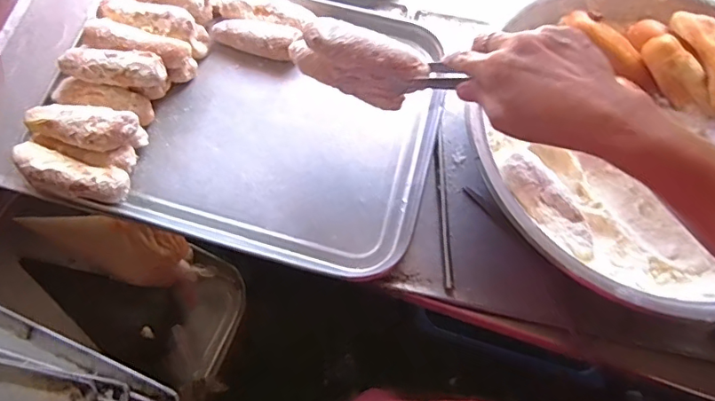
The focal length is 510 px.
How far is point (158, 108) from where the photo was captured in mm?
525

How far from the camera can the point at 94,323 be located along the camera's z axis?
64.5 centimetres

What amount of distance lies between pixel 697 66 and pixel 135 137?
529mm

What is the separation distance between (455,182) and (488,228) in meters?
0.056

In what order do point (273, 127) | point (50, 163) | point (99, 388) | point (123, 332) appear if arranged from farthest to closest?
point (123, 332) → point (273, 127) → point (50, 163) → point (99, 388)

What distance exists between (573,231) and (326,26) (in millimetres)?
278

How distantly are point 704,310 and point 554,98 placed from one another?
0.218 meters

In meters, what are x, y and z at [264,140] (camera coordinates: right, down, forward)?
(-0.100, -0.064, 0.523)

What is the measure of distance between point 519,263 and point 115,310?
504 millimetres

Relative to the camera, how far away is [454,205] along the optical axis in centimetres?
52.4

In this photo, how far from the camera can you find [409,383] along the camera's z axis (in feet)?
4.007

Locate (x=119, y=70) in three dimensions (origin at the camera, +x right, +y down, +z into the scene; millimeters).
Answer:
(-236, -129, 471)

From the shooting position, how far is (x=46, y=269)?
0.675 metres

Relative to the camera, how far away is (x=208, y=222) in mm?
494

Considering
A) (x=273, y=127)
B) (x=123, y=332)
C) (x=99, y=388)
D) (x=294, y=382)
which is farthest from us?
(x=294, y=382)

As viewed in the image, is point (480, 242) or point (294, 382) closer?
point (480, 242)

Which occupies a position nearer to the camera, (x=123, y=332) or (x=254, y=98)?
(x=254, y=98)

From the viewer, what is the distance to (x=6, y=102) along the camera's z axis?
0.509 m

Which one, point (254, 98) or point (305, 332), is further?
point (305, 332)

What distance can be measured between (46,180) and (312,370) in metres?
0.813

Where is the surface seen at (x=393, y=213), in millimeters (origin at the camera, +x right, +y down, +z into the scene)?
(33, 11, 506)

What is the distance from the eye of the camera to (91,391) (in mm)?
388

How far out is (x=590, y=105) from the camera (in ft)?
1.032
